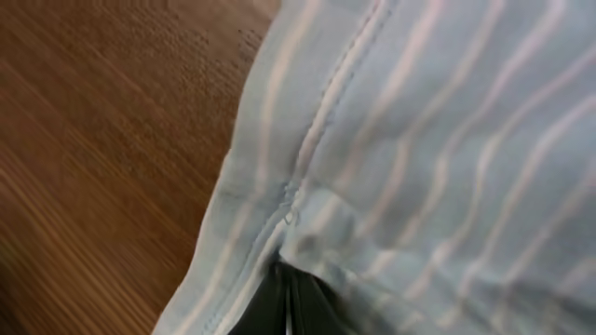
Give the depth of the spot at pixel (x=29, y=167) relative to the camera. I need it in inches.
5.6 inches or so.
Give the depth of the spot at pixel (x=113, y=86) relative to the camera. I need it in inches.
4.4 inches or so.
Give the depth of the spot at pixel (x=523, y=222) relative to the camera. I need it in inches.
2.8 inches or so.
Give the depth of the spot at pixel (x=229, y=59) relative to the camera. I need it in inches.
3.6 inches or so.
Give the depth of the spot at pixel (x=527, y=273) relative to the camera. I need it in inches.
2.9 inches or so.
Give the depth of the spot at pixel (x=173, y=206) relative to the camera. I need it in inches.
4.5 inches or so.
